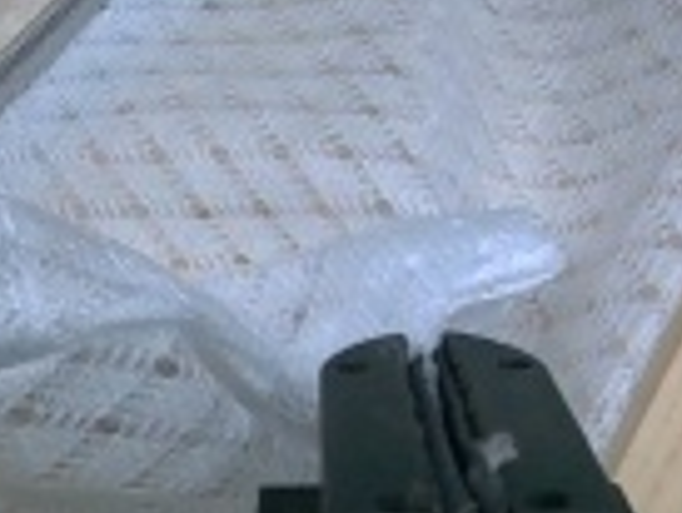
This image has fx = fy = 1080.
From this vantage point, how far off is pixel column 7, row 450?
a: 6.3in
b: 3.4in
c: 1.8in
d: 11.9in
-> b: 3.4in
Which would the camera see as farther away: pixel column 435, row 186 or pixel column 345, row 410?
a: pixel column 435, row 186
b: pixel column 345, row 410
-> a: pixel column 435, row 186
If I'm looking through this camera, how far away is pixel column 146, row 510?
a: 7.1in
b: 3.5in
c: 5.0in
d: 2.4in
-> b: 3.5in
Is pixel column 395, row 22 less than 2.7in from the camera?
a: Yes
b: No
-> b: No
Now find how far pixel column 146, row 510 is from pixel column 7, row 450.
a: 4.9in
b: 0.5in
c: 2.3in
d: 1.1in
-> b: 0.5in
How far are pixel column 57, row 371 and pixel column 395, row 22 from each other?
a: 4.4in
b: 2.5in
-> b: 2.5in
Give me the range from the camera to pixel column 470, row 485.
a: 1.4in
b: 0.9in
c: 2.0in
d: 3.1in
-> d: 3.1in
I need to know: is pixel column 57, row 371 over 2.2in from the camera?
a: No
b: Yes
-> b: Yes
